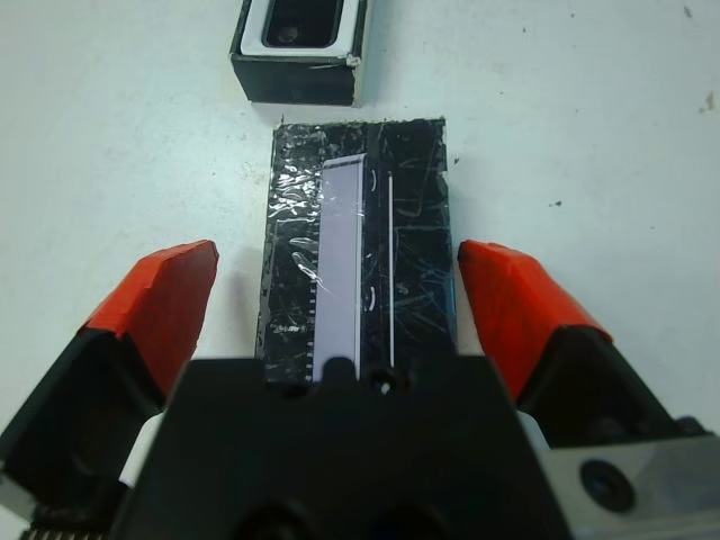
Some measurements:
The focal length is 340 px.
Is point (x=125, y=295) farther from the camera than point (x=348, y=253)? (Y/N)
=> N
Is point (x=167, y=242) farther from the camera than point (x=287, y=168)? (Y/N)
=> Y
Is point (x=34, y=78) farther from the camera than point (x=549, y=240)? (Y/N)
=> Y
What is the depth value of point (x=692, y=357), in inches? Say it as you would aloud.
=> five inches
